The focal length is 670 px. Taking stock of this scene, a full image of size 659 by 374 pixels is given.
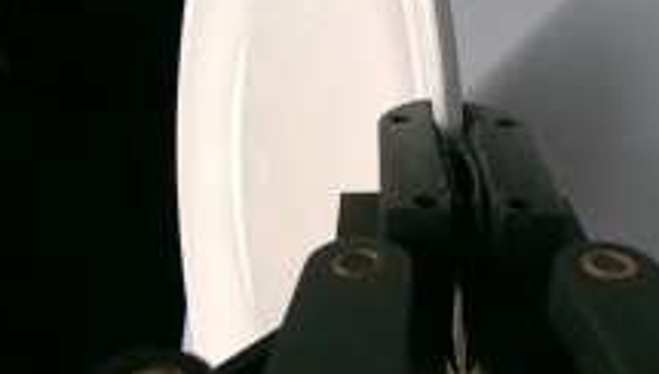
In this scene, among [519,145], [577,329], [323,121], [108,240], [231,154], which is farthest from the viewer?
[108,240]

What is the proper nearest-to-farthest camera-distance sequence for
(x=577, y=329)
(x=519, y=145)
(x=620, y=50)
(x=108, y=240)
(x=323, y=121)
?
(x=577, y=329) → (x=519, y=145) → (x=620, y=50) → (x=323, y=121) → (x=108, y=240)

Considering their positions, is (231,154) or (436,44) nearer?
(436,44)

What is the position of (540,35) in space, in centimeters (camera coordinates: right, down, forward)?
(6.8, -4.9, 20.7)

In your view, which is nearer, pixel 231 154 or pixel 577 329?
pixel 577 329

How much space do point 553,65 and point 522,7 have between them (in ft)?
0.108

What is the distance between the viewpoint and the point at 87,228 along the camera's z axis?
4.517ft

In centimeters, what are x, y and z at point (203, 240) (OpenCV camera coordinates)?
(-4.7, 2.0, 25.9)

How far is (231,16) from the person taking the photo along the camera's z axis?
0.241 m

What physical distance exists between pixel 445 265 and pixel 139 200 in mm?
1408

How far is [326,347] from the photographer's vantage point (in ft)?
0.197

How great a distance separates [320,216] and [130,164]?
132.8cm

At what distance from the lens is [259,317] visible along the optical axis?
234mm

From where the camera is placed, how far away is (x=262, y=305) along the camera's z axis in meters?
0.233

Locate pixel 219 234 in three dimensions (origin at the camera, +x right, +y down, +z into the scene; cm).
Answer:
(-4.0, 1.7, 25.5)

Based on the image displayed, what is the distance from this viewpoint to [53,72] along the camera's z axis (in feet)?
4.985

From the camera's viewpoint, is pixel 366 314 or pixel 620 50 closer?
pixel 366 314

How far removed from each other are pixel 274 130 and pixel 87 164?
1.303 m

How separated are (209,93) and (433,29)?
167 mm

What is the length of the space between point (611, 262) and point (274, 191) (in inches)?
6.41

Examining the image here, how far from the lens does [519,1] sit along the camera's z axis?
0.732 ft

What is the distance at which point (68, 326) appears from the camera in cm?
129.5

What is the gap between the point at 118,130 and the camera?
1.483 m
